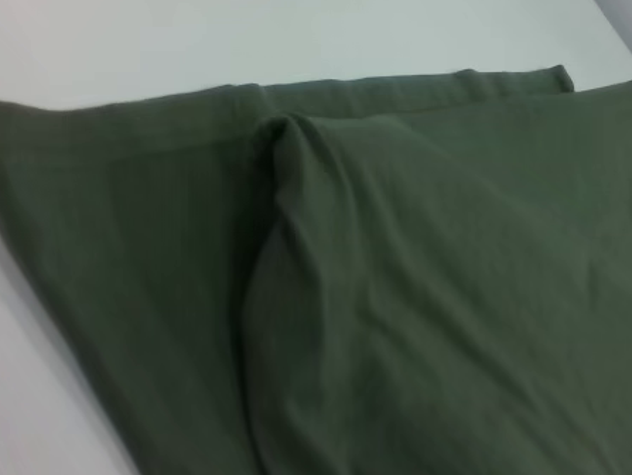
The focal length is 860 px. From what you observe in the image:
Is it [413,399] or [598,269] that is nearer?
[413,399]

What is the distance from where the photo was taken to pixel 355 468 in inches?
9.80

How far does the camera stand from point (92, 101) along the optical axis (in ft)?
0.894

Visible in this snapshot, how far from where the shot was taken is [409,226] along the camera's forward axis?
30.8cm

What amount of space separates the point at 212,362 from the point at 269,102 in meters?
0.135

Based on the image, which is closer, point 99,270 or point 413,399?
point 99,270

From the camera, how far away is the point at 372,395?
0.267m

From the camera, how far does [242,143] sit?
31.2 centimetres

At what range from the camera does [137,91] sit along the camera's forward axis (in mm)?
291

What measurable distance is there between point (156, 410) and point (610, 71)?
68.1 cm

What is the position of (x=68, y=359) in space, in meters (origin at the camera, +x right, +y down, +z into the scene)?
(-0.062, 0.031, 0.215)

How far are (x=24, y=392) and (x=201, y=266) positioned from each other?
7.2cm

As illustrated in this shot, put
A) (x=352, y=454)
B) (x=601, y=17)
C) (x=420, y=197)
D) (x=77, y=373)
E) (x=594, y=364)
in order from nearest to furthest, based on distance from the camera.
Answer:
(x=77, y=373) < (x=352, y=454) < (x=420, y=197) < (x=594, y=364) < (x=601, y=17)

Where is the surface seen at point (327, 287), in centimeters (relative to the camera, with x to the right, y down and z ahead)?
(0.3, 1.5, 25.2)

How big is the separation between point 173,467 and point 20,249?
0.068m

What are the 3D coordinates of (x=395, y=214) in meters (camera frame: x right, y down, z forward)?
(0.028, -0.008, 0.302)

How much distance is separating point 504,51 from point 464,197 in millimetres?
291

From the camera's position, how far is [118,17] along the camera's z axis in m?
0.306

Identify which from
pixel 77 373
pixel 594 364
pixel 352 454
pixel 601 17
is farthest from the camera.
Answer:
pixel 601 17

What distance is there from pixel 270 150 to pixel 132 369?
0.088 m

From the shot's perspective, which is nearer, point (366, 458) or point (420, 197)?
point (366, 458)

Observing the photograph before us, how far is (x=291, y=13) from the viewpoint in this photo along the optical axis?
40.6 centimetres

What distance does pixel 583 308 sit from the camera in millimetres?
384
